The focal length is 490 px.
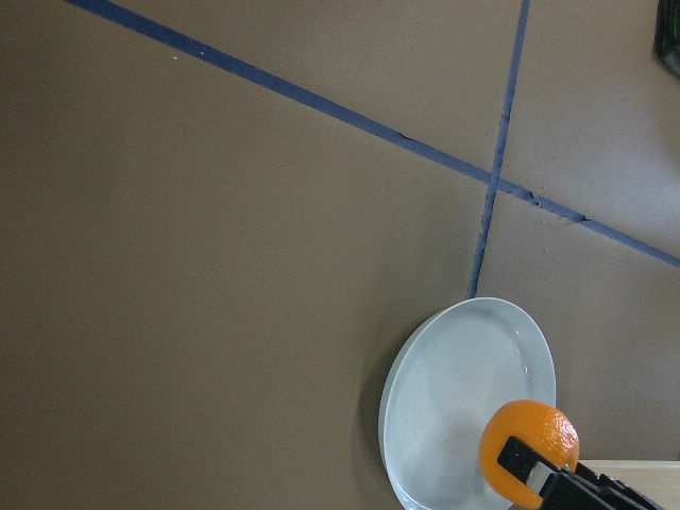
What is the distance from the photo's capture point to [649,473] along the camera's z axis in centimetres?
53.8

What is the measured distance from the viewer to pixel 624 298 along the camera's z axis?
0.53 m

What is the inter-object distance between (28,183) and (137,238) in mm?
61

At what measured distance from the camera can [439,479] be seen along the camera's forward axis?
0.40 metres

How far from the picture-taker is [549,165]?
460mm

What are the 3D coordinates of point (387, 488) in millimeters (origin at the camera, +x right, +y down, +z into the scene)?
(36, 177, 379)

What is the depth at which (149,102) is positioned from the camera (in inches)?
11.25

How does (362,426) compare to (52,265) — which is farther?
(362,426)

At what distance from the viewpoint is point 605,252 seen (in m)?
0.51

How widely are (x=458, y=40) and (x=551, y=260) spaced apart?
0.713 feet

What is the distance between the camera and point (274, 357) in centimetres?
33.0

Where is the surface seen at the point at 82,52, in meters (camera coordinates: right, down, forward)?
(-0.140, -0.112, 0.268)

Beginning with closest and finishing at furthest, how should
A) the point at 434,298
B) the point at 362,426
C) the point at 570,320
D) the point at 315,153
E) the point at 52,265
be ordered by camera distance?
1. the point at 52,265
2. the point at 315,153
3. the point at 362,426
4. the point at 434,298
5. the point at 570,320

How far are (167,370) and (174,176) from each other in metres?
0.12

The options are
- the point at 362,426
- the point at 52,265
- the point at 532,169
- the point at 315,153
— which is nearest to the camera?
the point at 52,265

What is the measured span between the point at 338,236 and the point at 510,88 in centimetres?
21.6

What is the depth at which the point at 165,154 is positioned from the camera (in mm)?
291

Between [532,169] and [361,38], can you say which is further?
[532,169]

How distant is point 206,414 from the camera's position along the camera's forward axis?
0.31m

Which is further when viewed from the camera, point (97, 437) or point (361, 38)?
point (361, 38)

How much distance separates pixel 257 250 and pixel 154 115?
10.1 cm

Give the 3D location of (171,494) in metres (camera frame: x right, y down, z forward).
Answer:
(-0.102, 0.144, 0.299)

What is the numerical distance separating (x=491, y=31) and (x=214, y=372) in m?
0.35
